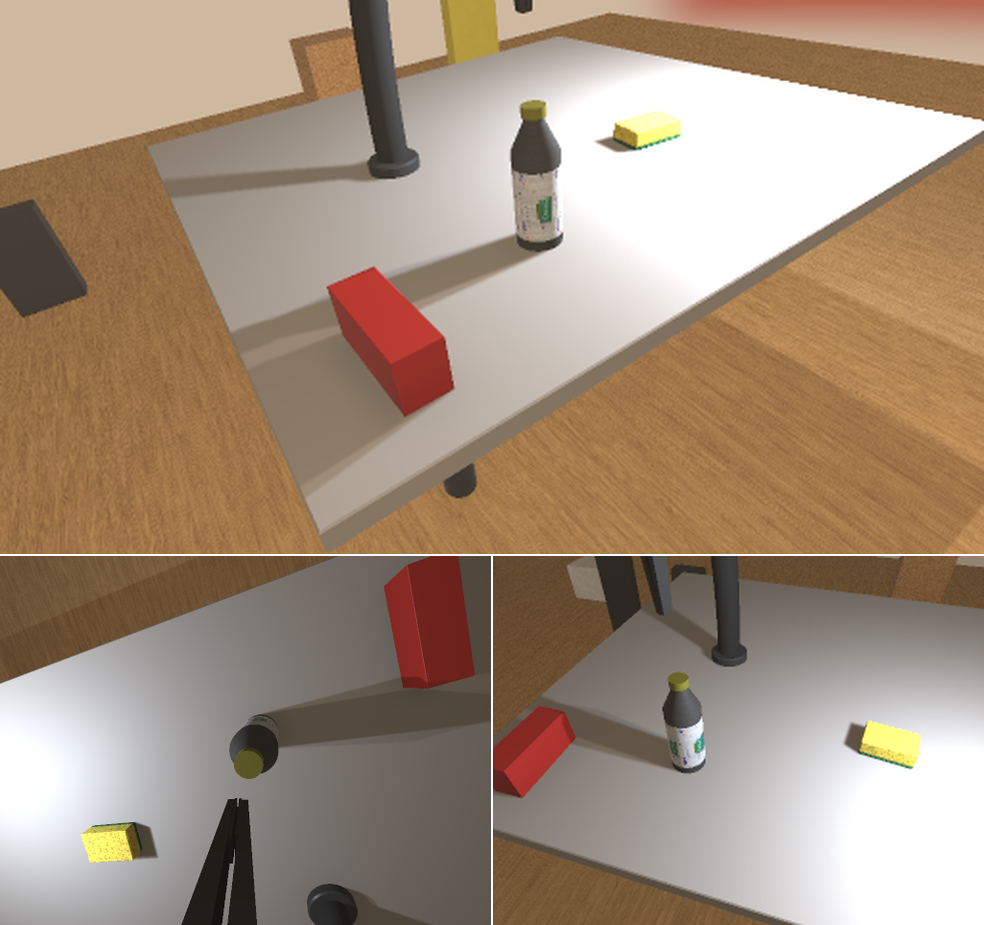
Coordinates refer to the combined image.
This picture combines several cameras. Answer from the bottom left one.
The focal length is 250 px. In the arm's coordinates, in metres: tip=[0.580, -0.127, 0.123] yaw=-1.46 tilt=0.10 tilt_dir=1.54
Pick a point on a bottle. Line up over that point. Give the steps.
Bottle: at (258, 741)
Going straight down, the gripper lands at: (253, 762)
Gap right in the picture: about 0.002 m
Gap up in the picture: about 0.015 m
Picture right, in the arm's axes = (cos(yaw), sin(yaw)) = (cos(-1.46), sin(-1.46)) = (0.111, -0.994)
Picture up, in the arm's axes = (-sin(yaw), cos(yaw)) = (0.994, 0.111)
Move = gap right * picture right + gap up * picture up = 0.002 * (0.111, -0.994) + 0.015 * (0.994, 0.111) = (0.015, 0.000) m
Target = tip + move = (0.580, -0.127) + (0.015, 0.000) = (0.595, -0.127) m
Distance to move = sqrt(0.015^2 + 0.000^2) = 0.015 m
Already lined up (within 0.02 m)? 0.015 < 0.02, so yes
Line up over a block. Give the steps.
Block: at (430, 622)
Going straight down, the gripper lands at: (253, 762)
Gap right in the picture: about 0.205 m
Gap up in the picture: about 0.147 m
Picture right, in the arm's axes = (cos(yaw), sin(yaw)) = (cos(-1.46), sin(-1.46)) = (0.111, -0.994)
Picture up, in the arm's axes = (-sin(yaw), cos(yaw)) = (0.994, 0.111)
Move = gap right * picture right + gap up * picture up = 0.205 * (0.111, -0.994) + 0.147 * (0.994, 0.111) = (0.169, -0.187) m
Target = tip + move = (0.580, -0.127) + (0.169, -0.187) = (0.749, -0.314) m
Distance to move = sqrt(0.169^2 + (-0.187)^2) = 0.252 m
Already lined up (within 0.02 m)? 0.252 >= 0.02, so no
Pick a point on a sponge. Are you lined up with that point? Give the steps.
Sponge: at (112, 843)
Going straight down, the gripper lands at: (253, 762)
Gap right in the picture: about -0.286 m
Gap up in the picture: about -0.215 m
Picture right, in the arm's axes = (cos(yaw), sin(yaw)) = (cos(-1.46), sin(-1.46)) = (0.111, -0.994)
Picture up, in the arm's axes = (-sin(yaw), cos(yaw)) = (0.994, 0.111)
Move = gap right * picture right + gap up * picture up = -0.286 * (0.111, -0.994) + (-0.215) * (0.994, 0.111) = (-0.245, 0.260) m
Target = tip + move = (0.580, -0.127) + (-0.245, 0.260) = (0.335, 0.133) m
Distance to move = sqrt((-0.245)^2 + 0.260^2) = 0.357 m
Lined up (within 0.02 m)? 0.357 >= 0.02, so no
